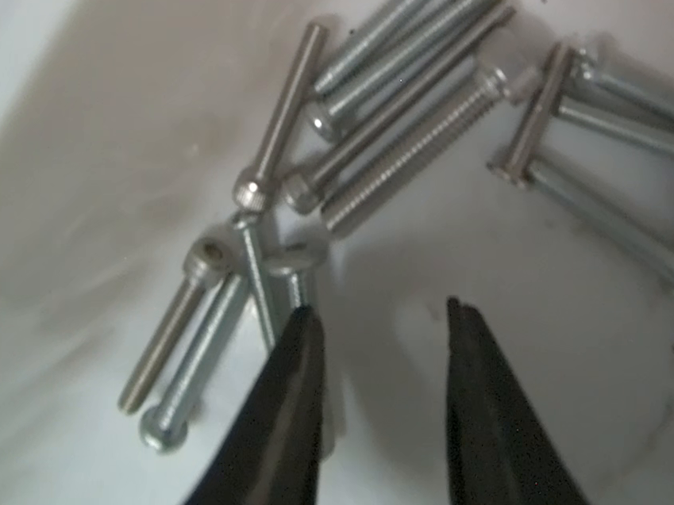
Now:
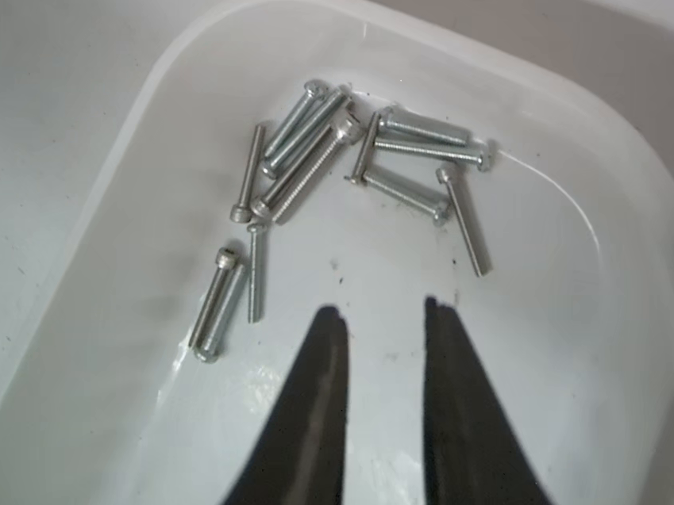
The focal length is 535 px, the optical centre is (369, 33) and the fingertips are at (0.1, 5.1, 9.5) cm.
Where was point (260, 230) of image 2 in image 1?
[289, 226]
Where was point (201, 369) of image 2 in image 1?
[150, 463]
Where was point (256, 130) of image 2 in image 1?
[308, 34]
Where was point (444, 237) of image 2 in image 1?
[666, 305]
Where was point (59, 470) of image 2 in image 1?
out of view
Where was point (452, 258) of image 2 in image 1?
[671, 343]
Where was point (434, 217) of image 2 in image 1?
[665, 276]
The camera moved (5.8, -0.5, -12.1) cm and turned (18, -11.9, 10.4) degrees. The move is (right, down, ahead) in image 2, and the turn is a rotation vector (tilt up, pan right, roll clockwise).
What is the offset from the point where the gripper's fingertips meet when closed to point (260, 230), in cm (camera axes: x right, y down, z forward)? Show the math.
In image 1: (289, 226)
Lens distortion: small
Without the rotation = (289, 226) rotated by (-18, 11.9, -10.4) degrees = (457, 451)
Shift in y = 451 - 230 = 221 px
Pixels from centre = 451 - 33 = 418 px
Depth = (focal length * move down - pixels from centre * move ahead) / shift = (535 * (-0.5) - 418 * (-12.1)) / 221 = (-267.5 - (-5057.8)) / 221 = 4790.3 / 221 = 21.7 cm
Right of the camera: about -4.4 cm
Down from the camera: about 7.5 cm
Offset = (right, down, depth) - fingertips = (-4.4, 7.5, 21.7) - (0.1, 5.1, 9.5) = (-4.5, 2.4, 12.2) cm
Between the fingers? no
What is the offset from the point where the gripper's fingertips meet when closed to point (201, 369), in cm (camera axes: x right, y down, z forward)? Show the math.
In image 1: (150, 463)
Lens distortion: small
Without the rotation = (150, 463) rotated by (-18, 11.9, -10.4) degrees = (334, 844)
Shift in y = 844 - 369 = 475 px
Pixels from centre = 844 - 33 = 811 px
Depth = (focal length * move down - pixels from centre * move ahead) / shift = (535 * (-0.5) - 811 * (-12.1)) / 475 = (-267.5 - (-9813.1)) / 475 = 9545.6 / 475 = 20.1 cm
Right of the camera: about -6.4 cm
Down from the camera: about 11.8 cm
Offset = (right, down, depth) - fingertips = (-6.4, 11.8, 20.1) - (0.1, 5.1, 9.5) = (-6.5, 6.7, 10.6) cm
Between the fingers? no
